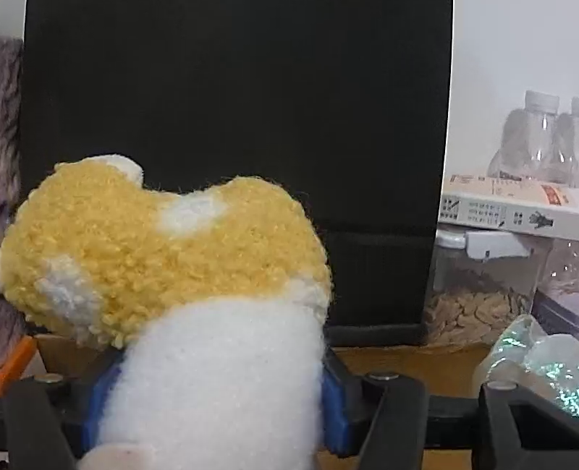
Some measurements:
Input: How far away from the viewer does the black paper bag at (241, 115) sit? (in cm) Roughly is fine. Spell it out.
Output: Thirty centimetres.
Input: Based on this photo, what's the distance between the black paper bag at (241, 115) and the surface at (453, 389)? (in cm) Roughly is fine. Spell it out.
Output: Twenty-one centimetres.
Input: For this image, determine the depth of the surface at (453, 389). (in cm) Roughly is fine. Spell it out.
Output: Thirty-two centimetres.
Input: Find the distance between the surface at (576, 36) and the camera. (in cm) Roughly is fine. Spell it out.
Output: Forty-five centimetres.
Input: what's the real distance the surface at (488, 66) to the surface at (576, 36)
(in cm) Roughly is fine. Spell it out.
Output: Twelve centimetres.
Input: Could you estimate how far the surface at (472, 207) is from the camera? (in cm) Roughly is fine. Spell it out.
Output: Thirty-six centimetres.
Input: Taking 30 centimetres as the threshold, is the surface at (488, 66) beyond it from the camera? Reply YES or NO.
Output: YES.
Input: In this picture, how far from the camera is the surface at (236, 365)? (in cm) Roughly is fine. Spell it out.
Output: Eleven centimetres.
